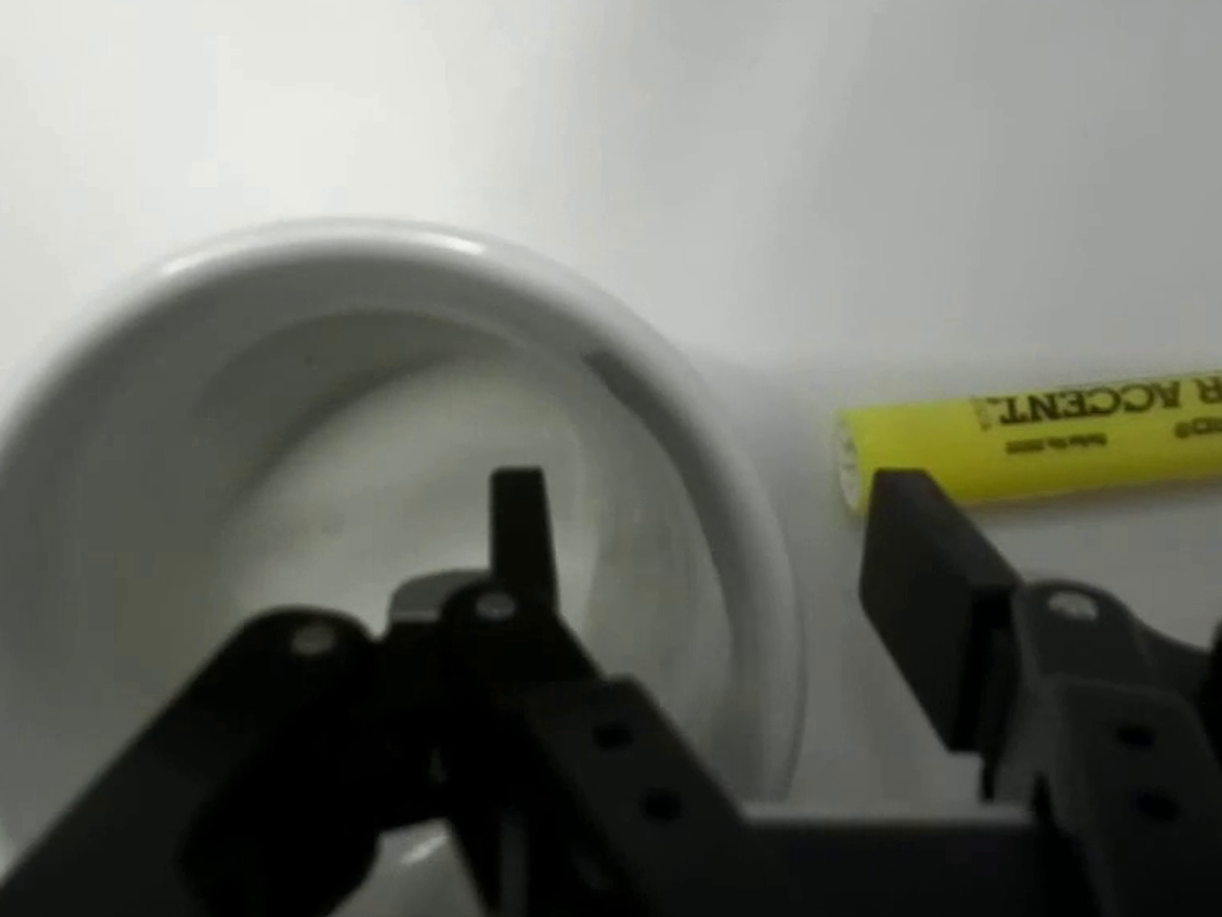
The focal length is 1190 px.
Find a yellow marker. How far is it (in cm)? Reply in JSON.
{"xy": [1146, 430], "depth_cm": 19.0}
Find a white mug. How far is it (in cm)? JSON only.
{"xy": [251, 438], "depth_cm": 18.9}
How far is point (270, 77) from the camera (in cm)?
20.7
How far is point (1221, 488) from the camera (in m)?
0.205
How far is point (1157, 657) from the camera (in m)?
0.123
